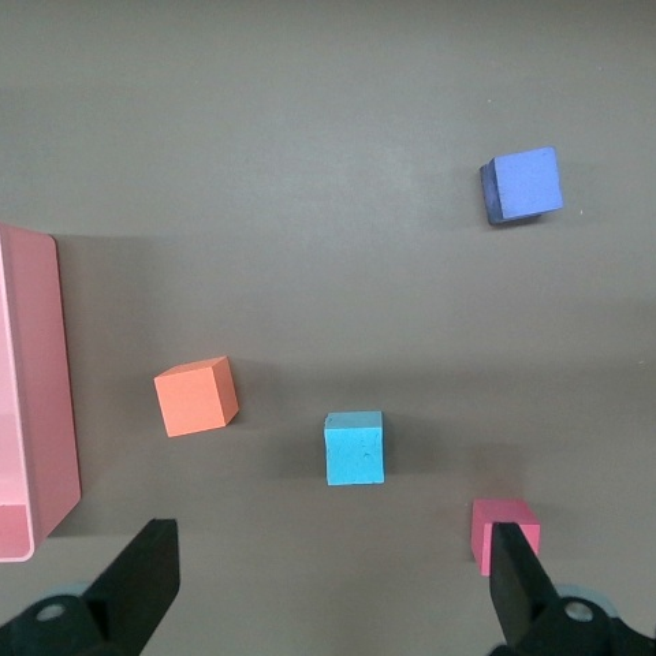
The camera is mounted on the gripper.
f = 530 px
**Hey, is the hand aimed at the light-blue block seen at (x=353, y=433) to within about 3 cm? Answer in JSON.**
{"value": false}

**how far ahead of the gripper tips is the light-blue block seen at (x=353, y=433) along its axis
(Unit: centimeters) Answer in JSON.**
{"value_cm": 35.6}

